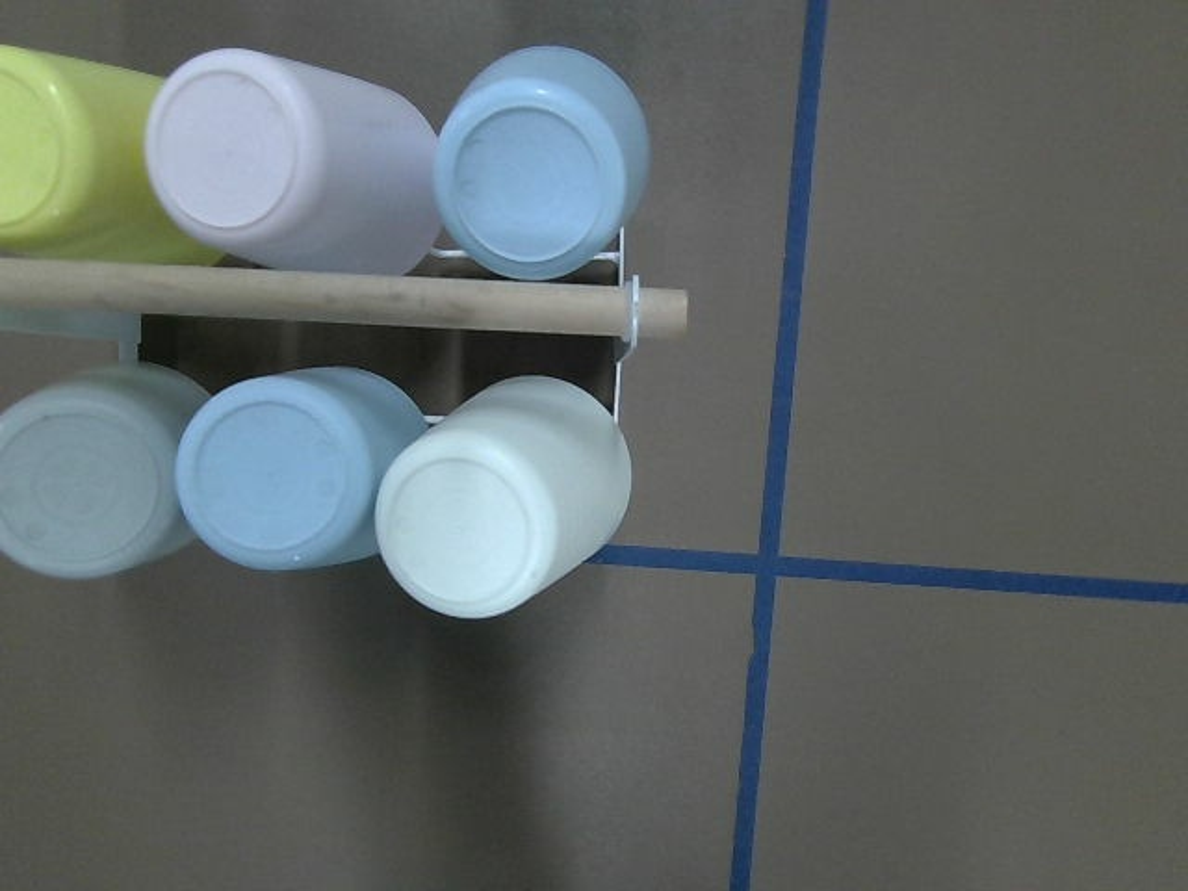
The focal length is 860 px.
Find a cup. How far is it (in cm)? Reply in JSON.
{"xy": [513, 490], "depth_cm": 24.9}
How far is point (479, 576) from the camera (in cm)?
25.4
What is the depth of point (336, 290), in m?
0.23
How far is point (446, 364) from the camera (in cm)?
40.8
